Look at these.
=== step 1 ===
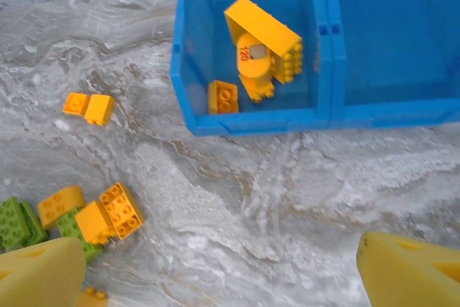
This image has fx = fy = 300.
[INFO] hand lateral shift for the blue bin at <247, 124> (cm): right by 3.2
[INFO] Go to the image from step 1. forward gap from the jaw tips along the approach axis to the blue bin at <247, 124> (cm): 23.1
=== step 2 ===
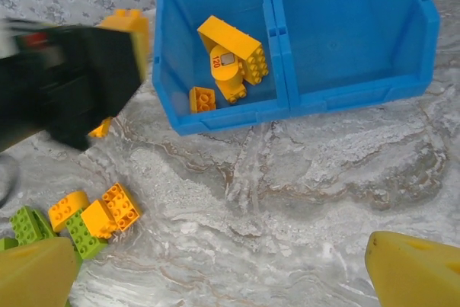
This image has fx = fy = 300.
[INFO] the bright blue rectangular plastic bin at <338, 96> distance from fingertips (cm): 29.6
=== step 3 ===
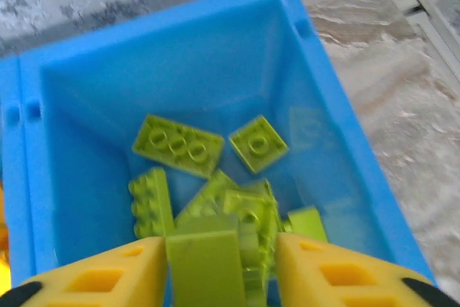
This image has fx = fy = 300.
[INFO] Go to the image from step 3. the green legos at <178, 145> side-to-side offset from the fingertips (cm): left by 3.1
